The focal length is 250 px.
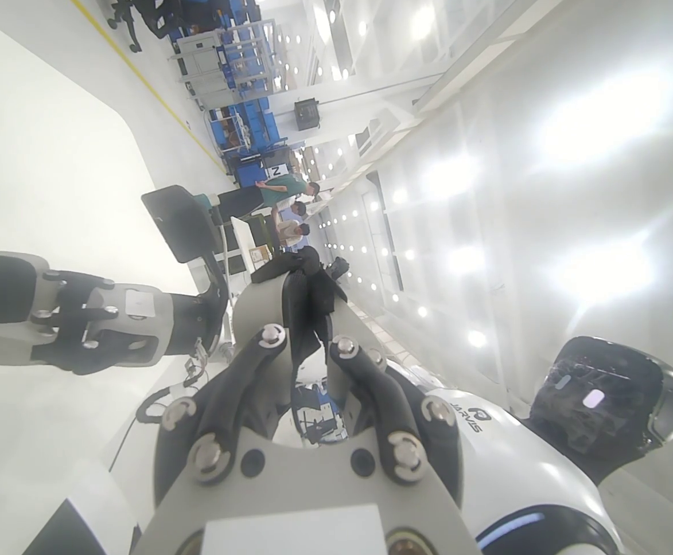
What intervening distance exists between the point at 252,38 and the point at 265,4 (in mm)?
1250

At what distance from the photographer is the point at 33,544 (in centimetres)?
20.2

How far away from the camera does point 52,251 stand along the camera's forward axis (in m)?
0.290

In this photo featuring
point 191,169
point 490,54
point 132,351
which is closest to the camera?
point 132,351

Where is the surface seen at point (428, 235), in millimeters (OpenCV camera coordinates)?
(1699, -790, 5032)

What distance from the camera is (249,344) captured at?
0.096m

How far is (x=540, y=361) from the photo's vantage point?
3601mm

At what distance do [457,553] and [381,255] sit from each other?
695.0 centimetres

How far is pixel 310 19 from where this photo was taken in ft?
17.575

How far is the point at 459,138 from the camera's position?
3.668 meters

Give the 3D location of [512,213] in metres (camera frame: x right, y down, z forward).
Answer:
(1.985, -0.725, 3.131)

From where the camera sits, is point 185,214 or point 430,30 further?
point 430,30

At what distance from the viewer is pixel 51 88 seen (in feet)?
1.096

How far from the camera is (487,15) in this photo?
129.45 inches

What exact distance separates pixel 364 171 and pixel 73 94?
6.285m

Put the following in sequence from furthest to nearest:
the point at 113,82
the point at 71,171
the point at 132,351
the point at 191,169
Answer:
the point at 191,169 → the point at 113,82 → the point at 71,171 → the point at 132,351

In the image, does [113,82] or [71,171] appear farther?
[113,82]

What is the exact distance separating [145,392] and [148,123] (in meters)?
2.999

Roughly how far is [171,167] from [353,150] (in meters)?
4.408

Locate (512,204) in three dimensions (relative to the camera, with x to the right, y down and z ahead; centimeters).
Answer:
(195.4, -82.0, 309.2)

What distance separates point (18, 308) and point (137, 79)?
3474 millimetres

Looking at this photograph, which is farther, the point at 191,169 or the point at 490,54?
the point at 191,169

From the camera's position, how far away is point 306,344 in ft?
0.456
